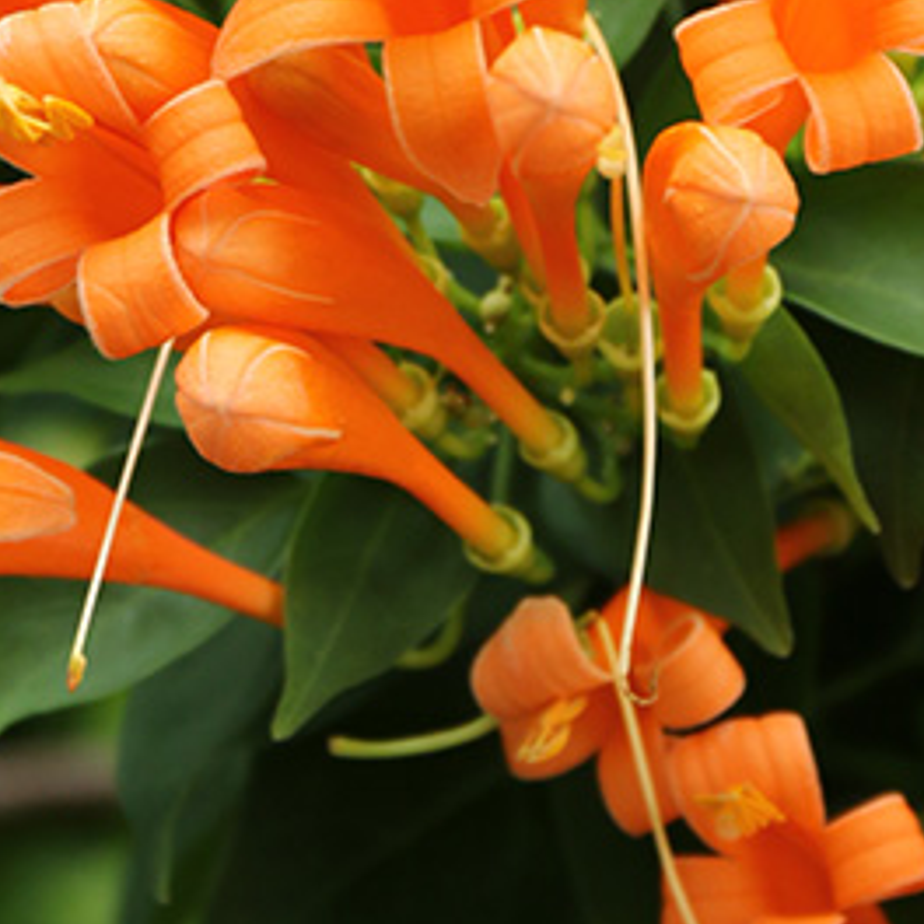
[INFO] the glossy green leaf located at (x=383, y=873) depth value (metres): 0.343
